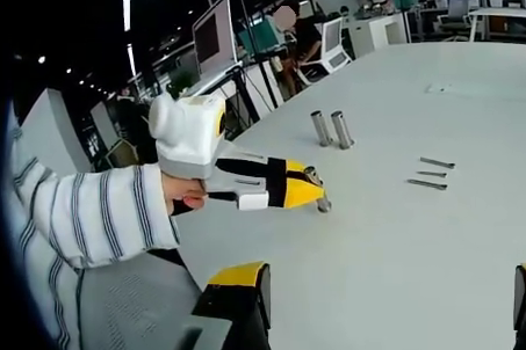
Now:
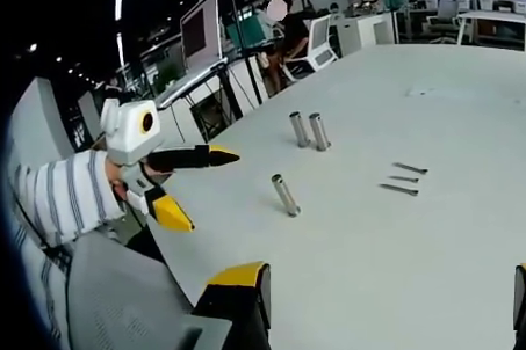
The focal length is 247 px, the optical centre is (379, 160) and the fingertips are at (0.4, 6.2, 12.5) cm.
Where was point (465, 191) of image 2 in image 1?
[491, 185]
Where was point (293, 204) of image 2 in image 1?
[324, 199]
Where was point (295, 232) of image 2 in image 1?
[324, 229]
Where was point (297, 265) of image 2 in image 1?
[323, 262]
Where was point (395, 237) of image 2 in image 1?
[426, 232]
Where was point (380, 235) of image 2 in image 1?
[410, 231]
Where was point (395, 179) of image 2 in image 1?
[423, 174]
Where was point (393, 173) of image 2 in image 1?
[419, 168]
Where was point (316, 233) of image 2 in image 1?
[344, 230]
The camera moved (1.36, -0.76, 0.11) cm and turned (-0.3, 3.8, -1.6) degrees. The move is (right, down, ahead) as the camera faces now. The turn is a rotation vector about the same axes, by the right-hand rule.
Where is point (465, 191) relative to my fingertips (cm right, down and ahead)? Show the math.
Same point in image 1: (491, 185)
Lens distortion: small
With the camera's turn undone = (491, 185) rotated by (0.3, -3.8, 1.6) degrees = (471, 186)
Disparity in x = 471 - 465 = 6 px, too small to triangulate
Depth ≈ 29.4 cm
Right of the camera ≈ 10.7 cm
Down from the camera ≈ 3.9 cm
Offset = (right, down, depth) - fingertips = (10.7, 3.9, 29.4) - (0.4, 6.2, 12.5) = (10.3, -2.3, 16.9) cm
Is that point where the fingertips would close? no
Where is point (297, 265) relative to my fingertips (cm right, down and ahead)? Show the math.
Same point in image 1: (323, 262)
Lens distortion: too large to triangulate
Depth ≈ 24.2 cm
Right of the camera ≈ -9.0 cm
Down from the camera ≈ 11.6 cm
Offset = (right, down, depth) - fingertips = (-9.0, 11.6, 24.2) - (0.4, 6.2, 12.5) = (-9.4, 5.4, 11.7) cm
Is that point where the fingertips would close? no
